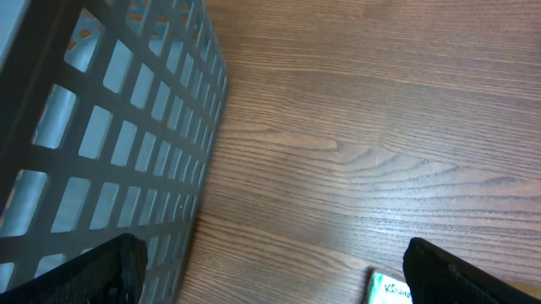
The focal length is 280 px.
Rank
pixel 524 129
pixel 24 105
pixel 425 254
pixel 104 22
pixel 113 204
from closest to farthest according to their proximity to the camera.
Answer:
pixel 425 254
pixel 24 105
pixel 104 22
pixel 113 204
pixel 524 129

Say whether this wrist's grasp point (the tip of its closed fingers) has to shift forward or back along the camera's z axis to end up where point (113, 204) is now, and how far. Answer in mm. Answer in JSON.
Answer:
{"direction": "forward", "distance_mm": 71}

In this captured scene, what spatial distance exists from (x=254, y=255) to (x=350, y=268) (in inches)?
4.21

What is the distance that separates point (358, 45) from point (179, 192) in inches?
11.03

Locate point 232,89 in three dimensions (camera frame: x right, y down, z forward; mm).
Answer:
(-51, -85, 366)

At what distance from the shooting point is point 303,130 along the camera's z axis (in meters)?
0.337

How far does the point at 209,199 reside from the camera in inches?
13.27

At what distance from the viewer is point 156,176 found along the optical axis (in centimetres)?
21.4

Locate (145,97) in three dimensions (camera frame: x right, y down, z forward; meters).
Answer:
(-0.083, -0.037, 0.181)

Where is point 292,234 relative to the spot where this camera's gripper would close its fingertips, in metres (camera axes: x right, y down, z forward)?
(0.026, 0.059, 0.217)

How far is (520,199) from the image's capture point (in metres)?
0.282

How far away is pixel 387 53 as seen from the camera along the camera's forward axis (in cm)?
34.1

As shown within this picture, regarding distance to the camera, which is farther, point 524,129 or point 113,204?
point 524,129

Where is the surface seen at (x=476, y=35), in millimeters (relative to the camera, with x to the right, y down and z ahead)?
(247, -141, 327)

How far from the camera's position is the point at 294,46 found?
36.5 centimetres

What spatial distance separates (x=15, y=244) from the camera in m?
0.110

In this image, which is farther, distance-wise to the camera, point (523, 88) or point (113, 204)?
point (523, 88)

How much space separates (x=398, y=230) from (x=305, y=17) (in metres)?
0.294

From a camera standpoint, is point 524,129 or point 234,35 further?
point 234,35

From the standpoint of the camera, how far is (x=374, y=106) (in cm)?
32.9

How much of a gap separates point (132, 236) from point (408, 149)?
0.300 meters

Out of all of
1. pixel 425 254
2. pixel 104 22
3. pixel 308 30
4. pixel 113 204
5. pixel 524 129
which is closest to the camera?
pixel 425 254

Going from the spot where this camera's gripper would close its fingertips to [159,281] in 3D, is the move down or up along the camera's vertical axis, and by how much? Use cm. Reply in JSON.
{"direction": "down", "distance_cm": 8.4}

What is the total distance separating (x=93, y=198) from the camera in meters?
0.148

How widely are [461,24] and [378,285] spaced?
0.322 meters

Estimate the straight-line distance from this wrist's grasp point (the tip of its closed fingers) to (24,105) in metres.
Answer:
0.107

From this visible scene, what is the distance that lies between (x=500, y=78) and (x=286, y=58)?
25.0cm
